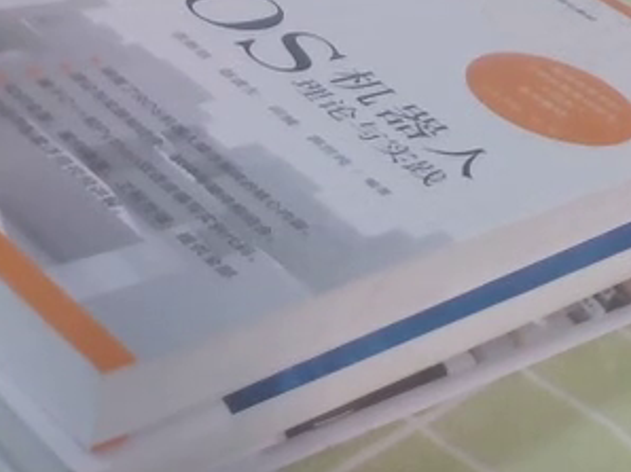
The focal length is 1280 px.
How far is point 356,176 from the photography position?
30.4 centimetres

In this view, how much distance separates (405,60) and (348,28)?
20 mm

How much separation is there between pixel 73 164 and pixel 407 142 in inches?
3.39

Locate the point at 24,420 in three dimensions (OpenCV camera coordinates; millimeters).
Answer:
(-53, 34, 240)

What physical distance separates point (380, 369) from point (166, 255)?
0.06 metres

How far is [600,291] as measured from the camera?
345 millimetres

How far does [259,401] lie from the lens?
0.26m

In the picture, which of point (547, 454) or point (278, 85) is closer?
point (547, 454)

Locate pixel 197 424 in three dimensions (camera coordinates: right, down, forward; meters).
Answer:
(-0.023, 0.037, 0.250)

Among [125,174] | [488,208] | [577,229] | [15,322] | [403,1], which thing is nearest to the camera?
[15,322]

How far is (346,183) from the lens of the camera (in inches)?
11.79

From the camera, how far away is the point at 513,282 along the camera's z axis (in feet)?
1.03

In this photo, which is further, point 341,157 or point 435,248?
point 341,157

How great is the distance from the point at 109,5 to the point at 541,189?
0.12 meters

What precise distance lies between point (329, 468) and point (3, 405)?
2.72 inches

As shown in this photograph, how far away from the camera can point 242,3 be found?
1.199ft

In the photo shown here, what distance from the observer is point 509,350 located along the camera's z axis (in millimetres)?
319

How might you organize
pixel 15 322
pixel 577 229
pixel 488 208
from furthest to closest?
pixel 577 229 → pixel 488 208 → pixel 15 322

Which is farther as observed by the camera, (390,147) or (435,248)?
(390,147)

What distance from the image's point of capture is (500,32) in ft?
1.29

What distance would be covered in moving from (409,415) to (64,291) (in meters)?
0.09

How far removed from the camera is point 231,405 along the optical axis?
0.26 m

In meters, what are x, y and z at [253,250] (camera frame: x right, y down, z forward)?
(-0.013, 0.003, 0.269)
